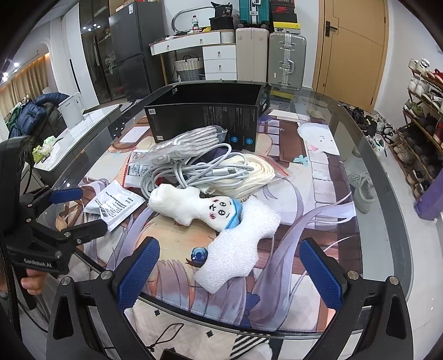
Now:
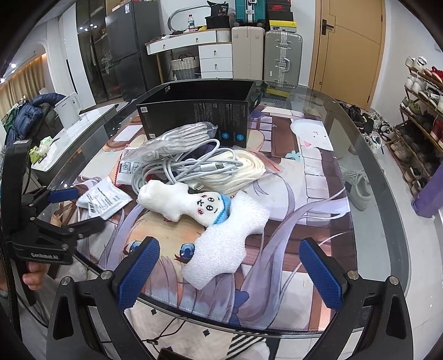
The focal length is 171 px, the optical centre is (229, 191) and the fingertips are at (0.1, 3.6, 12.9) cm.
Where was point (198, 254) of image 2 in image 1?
[211, 259]
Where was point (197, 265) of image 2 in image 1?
[210, 269]
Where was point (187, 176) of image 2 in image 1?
[198, 181]
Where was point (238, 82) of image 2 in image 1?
[245, 86]
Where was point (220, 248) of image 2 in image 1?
[233, 252]
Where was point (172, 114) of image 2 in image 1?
[179, 117]
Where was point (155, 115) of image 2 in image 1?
[163, 117]
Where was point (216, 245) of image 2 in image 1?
[229, 249]
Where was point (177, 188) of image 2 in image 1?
[188, 192]
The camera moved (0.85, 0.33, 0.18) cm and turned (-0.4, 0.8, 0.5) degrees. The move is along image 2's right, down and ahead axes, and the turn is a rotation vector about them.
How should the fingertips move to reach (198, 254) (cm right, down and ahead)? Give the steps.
In image 1: (211, 259)
Lens distortion: too large to triangulate
Estimated depth ≈ 12.1 cm
Right of the camera ≈ -2.3 cm
Down from the camera ≈ 4.8 cm
Offset = (right, down, depth) − fingertips = (-2.3, 4.8, 12.1) − (0.1, 3.6, 12.9) = (-2.4, 1.2, -0.8) cm
Between the fingers? maybe
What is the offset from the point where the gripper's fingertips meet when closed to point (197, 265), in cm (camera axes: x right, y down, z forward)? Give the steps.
In image 1: (210, 269)
Lens distortion: too large to triangulate
Estimated depth ≈ 11.7 cm
Right of the camera ≈ -2.4 cm
Down from the camera ≈ 5.5 cm
Offset = (right, down, depth) − fingertips = (-2.4, 5.5, 11.7) − (0.1, 3.6, 12.9) = (-2.5, 1.9, -1.2) cm
Between the fingers? maybe
